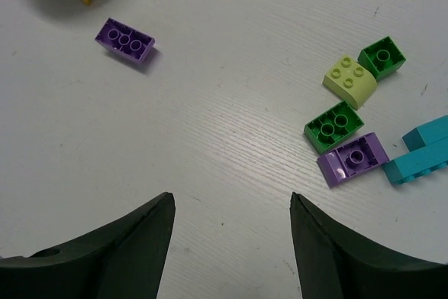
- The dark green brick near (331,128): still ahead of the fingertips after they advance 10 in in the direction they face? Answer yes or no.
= No
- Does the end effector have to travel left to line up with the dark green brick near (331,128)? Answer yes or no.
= No
